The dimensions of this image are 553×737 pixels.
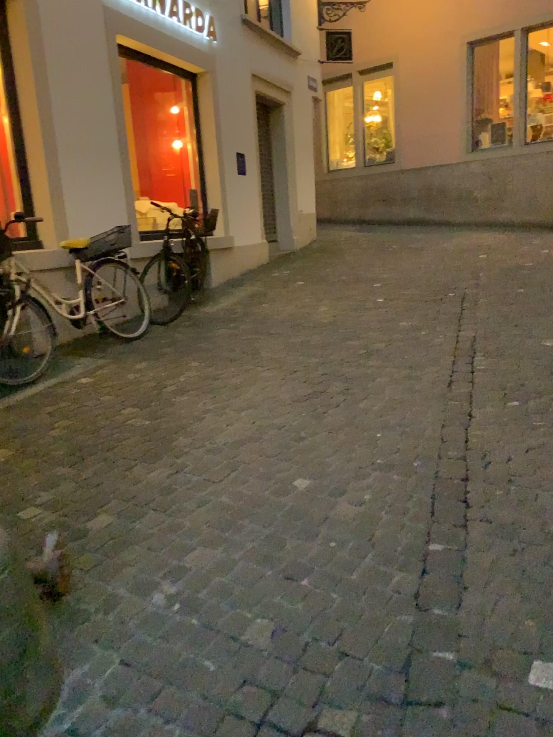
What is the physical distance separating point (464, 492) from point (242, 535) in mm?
962

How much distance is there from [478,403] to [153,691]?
2413mm

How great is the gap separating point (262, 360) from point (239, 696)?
294cm

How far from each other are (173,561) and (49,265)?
3158mm

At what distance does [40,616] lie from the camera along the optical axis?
1686mm

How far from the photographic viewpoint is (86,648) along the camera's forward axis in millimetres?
1854

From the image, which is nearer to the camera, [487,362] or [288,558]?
[288,558]

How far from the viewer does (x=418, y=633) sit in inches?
72.7

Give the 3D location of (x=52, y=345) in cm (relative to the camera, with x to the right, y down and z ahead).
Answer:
(-175, -12, 478)

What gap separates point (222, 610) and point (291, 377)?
88.0 inches

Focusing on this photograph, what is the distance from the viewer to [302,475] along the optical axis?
2.82m

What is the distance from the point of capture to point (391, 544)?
2287 millimetres

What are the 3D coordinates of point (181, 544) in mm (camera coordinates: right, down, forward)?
(-359, 704, 2340)

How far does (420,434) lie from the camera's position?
10.3ft

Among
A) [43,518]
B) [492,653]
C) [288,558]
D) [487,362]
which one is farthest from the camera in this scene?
[487,362]

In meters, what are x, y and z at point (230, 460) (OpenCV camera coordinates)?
(-0.22, 0.49, 2.99)

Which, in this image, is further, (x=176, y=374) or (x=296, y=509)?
(x=176, y=374)

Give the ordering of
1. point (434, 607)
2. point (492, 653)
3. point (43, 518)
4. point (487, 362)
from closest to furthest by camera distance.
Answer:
point (492, 653) → point (434, 607) → point (43, 518) → point (487, 362)

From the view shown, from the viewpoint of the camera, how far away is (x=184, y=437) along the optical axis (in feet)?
10.7

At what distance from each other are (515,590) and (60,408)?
2729mm

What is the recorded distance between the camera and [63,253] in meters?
4.89

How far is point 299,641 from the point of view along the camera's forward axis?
1.84 metres
